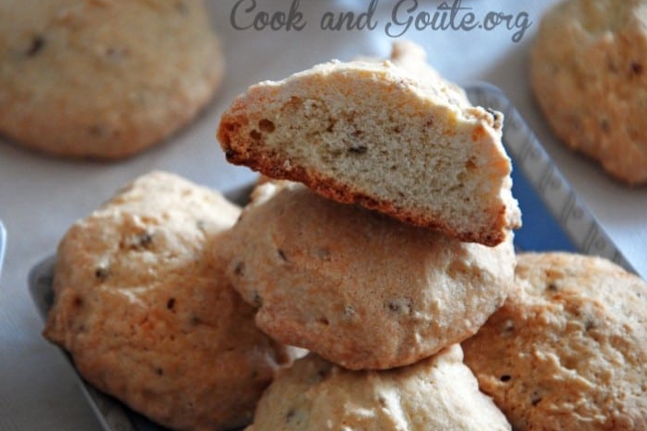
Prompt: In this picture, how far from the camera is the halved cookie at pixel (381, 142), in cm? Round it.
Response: 26 cm

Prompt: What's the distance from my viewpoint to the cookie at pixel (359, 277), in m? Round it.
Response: 0.27 m

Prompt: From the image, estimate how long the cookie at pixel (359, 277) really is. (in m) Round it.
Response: 0.05 m

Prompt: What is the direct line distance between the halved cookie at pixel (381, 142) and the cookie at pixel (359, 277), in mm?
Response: 27 mm

